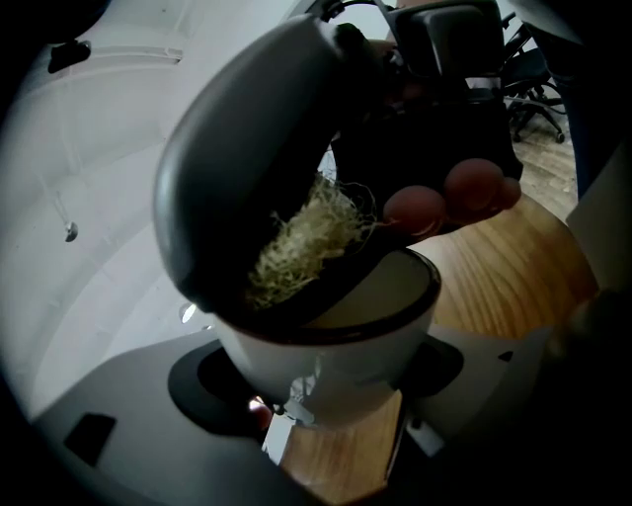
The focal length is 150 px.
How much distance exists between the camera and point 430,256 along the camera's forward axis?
26.2 centimetres

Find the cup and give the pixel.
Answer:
[332,345]

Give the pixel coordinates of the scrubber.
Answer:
(295, 242)

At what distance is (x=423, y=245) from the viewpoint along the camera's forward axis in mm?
296
